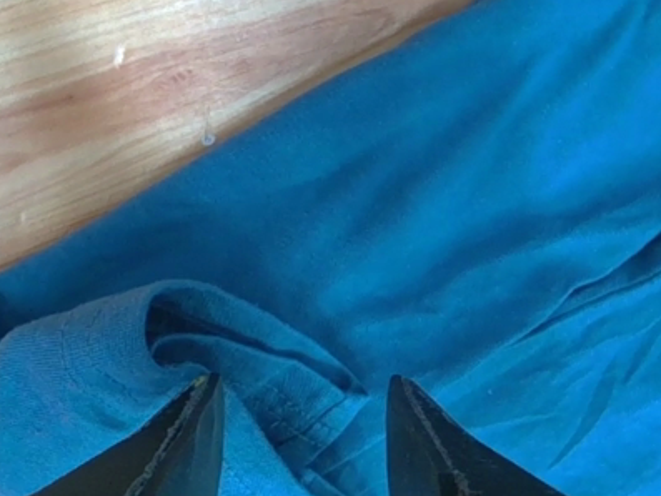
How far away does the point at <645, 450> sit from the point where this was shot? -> 0.253 meters
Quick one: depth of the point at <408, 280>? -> 0.199 meters
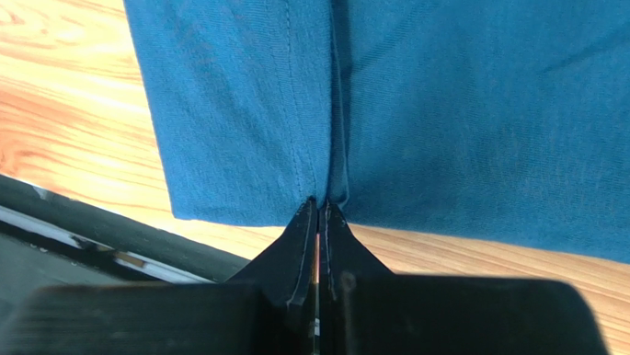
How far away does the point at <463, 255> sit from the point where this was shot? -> 0.146 meters
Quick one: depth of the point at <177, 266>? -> 0.213 meters
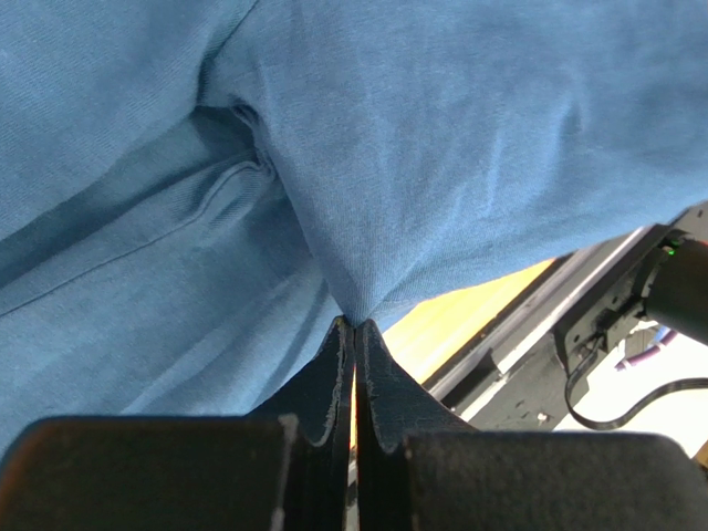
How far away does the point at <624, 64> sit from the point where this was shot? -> 0.158 meters
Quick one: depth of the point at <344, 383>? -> 0.093 meters
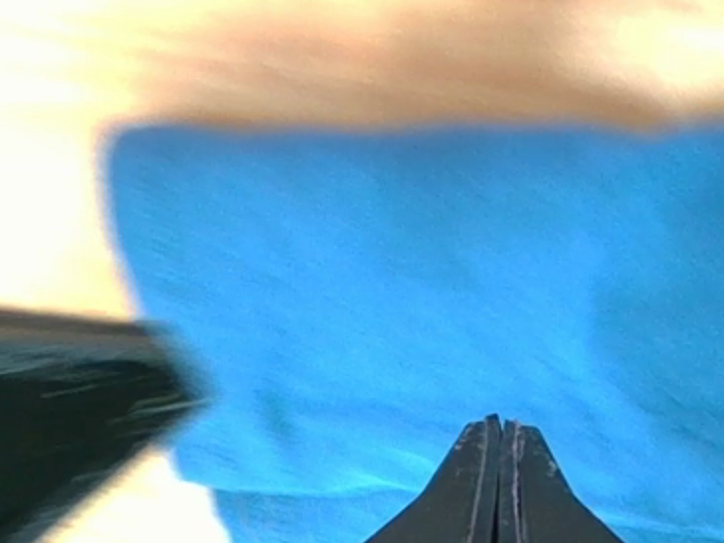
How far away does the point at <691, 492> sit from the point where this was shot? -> 0.181 meters
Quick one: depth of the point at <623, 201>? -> 0.174 meters
